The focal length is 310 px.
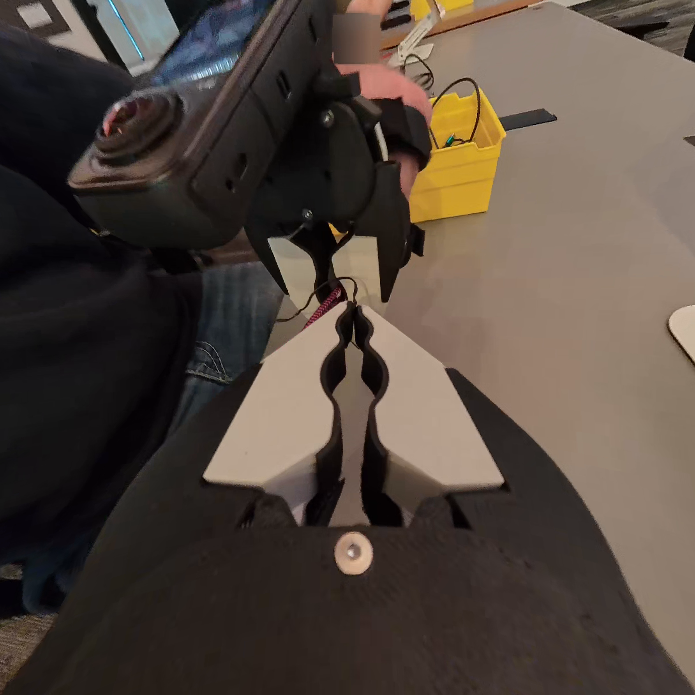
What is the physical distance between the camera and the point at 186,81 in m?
0.084

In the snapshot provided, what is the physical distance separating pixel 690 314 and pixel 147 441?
534 mm

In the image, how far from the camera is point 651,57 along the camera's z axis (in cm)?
65.5

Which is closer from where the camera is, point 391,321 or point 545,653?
point 545,653

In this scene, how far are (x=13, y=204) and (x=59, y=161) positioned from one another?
5.7 centimetres

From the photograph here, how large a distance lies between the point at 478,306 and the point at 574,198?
0.241 meters

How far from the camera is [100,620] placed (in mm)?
47

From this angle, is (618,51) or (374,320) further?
(618,51)

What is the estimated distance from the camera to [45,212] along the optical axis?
291mm

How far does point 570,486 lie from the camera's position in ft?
0.210

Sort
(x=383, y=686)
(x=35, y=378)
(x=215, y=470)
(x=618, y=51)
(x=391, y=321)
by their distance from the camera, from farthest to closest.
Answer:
(x=618, y=51) → (x=391, y=321) → (x=35, y=378) → (x=215, y=470) → (x=383, y=686)

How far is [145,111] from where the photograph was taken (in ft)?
0.250

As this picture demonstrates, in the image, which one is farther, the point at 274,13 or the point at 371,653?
the point at 274,13

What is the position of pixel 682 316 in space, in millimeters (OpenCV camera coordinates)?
(303, -29, 278)

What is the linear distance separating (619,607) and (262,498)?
60 millimetres

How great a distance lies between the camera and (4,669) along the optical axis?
2.889 ft

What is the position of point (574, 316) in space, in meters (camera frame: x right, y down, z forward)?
(0.228, -0.032, 0.310)

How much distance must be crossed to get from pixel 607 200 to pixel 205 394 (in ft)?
1.878

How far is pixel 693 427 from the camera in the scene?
230 mm

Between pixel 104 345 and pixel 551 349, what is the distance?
1.394ft

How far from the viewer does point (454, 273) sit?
0.389 meters

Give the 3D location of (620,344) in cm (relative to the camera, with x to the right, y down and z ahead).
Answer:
(24.8, -0.4, 28.1)

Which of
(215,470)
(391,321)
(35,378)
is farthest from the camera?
(391,321)
